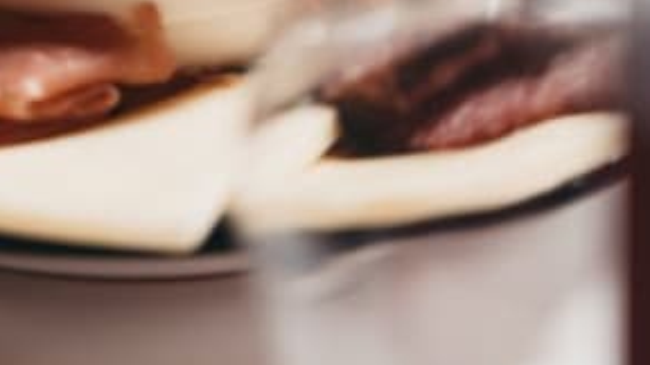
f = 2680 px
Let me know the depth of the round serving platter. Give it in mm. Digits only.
508
